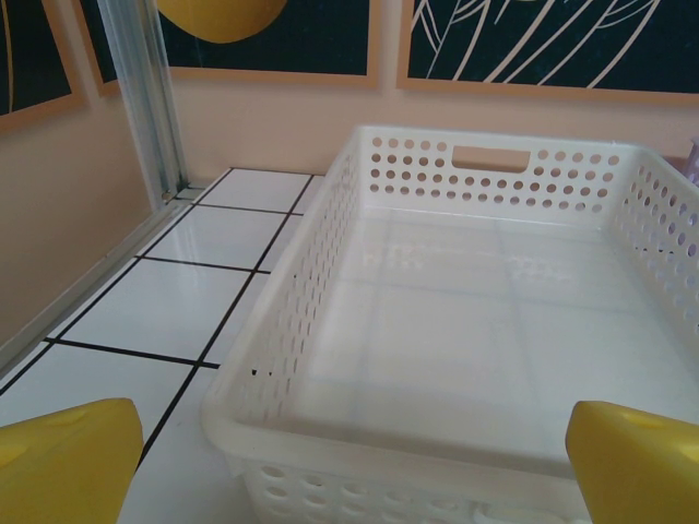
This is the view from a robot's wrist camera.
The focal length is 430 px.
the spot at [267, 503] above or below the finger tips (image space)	Below.
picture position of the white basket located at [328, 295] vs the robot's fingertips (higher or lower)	Higher.
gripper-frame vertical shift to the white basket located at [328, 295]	Down by 8.2 centimetres.
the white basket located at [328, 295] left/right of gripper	Left.
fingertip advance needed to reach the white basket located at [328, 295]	19.4 centimetres.
